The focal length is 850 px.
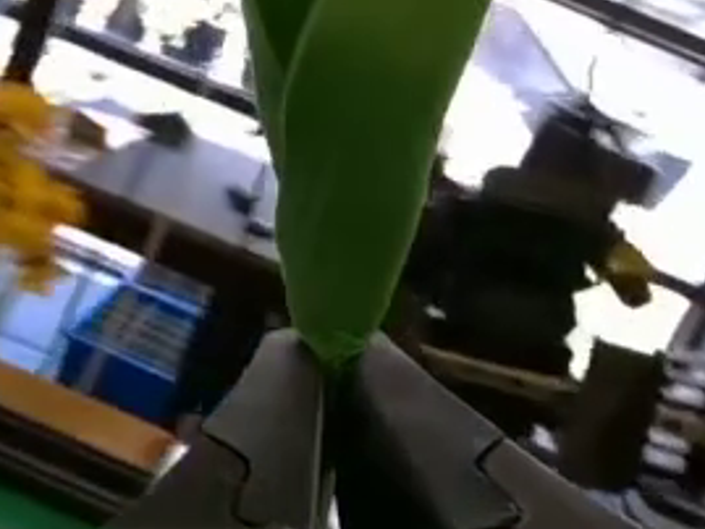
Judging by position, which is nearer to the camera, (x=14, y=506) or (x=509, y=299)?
(x=509, y=299)

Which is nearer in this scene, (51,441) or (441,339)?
(441,339)

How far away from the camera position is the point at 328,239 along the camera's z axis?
100mm

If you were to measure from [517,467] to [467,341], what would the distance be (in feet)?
0.952

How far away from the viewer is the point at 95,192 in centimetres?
88.8

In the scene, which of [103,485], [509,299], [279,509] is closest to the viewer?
[279,509]

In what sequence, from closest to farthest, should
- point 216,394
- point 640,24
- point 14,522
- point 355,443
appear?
point 355,443
point 14,522
point 216,394
point 640,24

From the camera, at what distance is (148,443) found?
0.726m

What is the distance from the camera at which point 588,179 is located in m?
0.383

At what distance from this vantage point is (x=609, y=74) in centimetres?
317.5

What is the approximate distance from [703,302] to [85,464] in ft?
10.343

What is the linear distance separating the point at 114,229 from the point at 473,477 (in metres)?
0.875

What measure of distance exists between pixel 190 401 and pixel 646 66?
2671mm

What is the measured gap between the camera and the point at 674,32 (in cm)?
311.1

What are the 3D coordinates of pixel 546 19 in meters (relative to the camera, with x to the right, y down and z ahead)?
(0.688, -0.885, 3.116)

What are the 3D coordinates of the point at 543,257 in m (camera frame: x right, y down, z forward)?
(0.080, -0.003, 0.373)

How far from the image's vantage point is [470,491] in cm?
6.6

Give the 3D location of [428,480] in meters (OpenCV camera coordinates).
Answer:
(0.006, 0.017, 0.068)

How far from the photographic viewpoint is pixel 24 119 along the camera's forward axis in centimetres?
36.3

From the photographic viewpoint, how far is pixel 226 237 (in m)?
0.914

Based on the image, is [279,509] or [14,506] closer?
[279,509]
